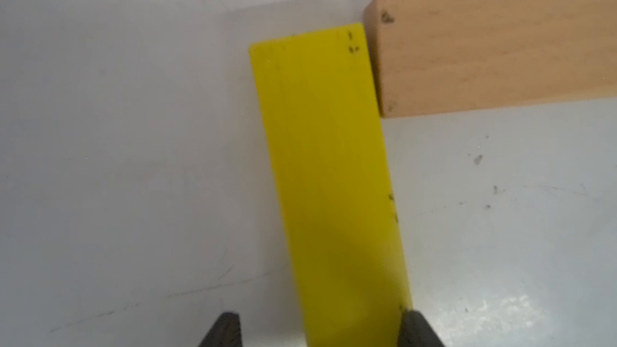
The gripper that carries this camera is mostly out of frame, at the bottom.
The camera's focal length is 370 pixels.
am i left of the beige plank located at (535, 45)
yes
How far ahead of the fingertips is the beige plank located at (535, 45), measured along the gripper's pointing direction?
About 3.2 centimeters, forward only.
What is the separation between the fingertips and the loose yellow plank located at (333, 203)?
3.2 centimeters away.
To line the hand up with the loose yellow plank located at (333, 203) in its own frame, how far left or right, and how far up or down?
Move 0.3 centimeters right and 2.9 centimeters up.
